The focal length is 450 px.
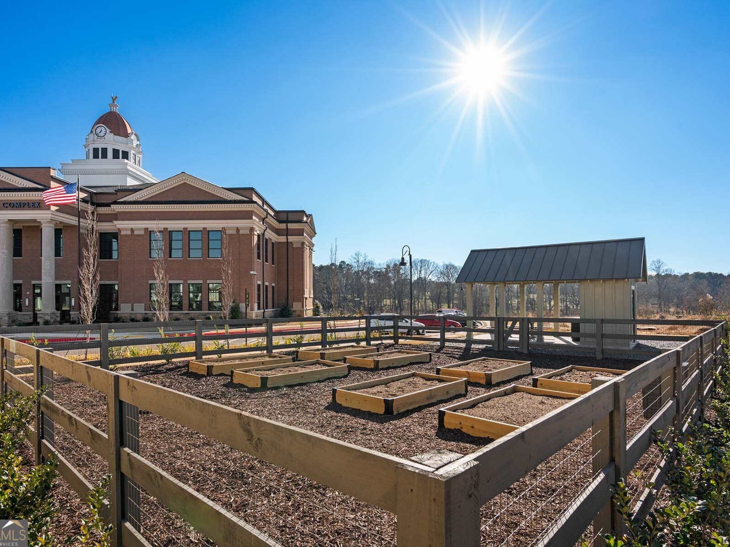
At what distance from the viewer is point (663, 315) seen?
43.2 m

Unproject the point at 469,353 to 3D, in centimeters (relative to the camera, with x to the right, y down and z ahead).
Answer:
(336, 259, 1452)

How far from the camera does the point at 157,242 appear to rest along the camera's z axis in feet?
114

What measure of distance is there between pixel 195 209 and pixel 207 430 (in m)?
35.5

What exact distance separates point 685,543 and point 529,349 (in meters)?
12.7

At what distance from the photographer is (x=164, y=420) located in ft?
21.5

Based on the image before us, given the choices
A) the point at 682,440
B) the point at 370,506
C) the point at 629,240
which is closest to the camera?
the point at 370,506

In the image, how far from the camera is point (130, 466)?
8.96 ft

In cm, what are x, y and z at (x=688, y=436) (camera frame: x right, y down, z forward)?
(285, 144, 402)

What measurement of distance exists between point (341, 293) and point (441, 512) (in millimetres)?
72008

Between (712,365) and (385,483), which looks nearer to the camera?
(385,483)

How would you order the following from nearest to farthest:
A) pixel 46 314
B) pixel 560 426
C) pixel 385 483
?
1. pixel 385 483
2. pixel 560 426
3. pixel 46 314

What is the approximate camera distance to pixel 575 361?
13019 millimetres

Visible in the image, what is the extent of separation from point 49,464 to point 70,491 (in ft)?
4.87

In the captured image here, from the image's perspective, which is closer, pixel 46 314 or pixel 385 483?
pixel 385 483

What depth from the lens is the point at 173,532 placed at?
350 centimetres

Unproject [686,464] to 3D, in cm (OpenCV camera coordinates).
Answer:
(238, 141, 337)

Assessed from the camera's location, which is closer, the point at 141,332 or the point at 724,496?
the point at 724,496

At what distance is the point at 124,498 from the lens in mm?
2872

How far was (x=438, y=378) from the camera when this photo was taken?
30.3ft

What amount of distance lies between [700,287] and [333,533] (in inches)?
3727

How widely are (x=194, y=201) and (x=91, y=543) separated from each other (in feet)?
116

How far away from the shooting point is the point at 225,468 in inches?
188
